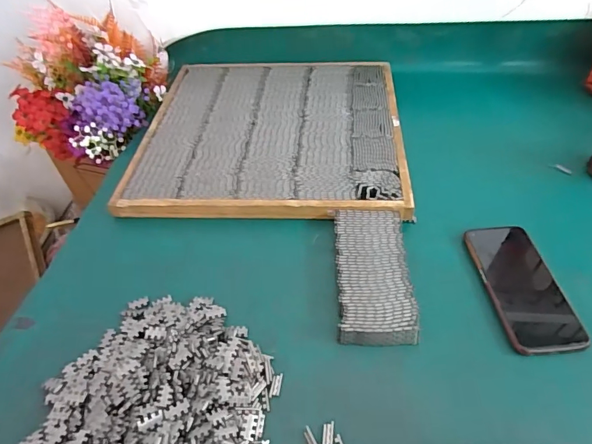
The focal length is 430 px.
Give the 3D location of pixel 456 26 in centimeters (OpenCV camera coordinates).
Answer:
(28.8, -35.1, 77.2)

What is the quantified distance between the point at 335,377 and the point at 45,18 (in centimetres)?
73.3

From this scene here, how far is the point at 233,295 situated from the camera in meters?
0.50

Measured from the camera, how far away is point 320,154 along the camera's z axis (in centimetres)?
62.2

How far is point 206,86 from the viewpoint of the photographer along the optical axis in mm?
767

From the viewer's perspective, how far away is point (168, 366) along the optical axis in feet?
1.34

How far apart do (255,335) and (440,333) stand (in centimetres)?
19.4

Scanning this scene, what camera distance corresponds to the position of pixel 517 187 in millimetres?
595

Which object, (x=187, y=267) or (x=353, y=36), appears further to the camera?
(x=353, y=36)

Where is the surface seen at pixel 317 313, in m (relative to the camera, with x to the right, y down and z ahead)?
(0.023, 0.101, 0.475)

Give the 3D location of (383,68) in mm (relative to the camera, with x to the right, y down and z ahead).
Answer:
(161, -281, 789)

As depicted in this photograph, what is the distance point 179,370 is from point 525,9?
772mm

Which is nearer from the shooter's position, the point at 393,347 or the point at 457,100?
the point at 393,347

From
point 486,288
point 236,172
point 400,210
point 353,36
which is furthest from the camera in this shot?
point 353,36

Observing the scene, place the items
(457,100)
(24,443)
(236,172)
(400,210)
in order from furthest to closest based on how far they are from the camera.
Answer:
(457,100) → (236,172) → (400,210) → (24,443)

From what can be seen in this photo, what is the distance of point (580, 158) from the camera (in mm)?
637

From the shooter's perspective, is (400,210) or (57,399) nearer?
(57,399)

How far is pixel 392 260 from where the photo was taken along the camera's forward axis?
49.2 cm

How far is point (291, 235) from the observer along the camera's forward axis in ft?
1.85

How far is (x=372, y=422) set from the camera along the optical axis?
0.39 m

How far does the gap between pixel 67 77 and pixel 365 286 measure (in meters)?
0.64

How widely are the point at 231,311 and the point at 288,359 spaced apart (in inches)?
3.37

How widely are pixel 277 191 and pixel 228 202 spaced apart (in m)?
0.07
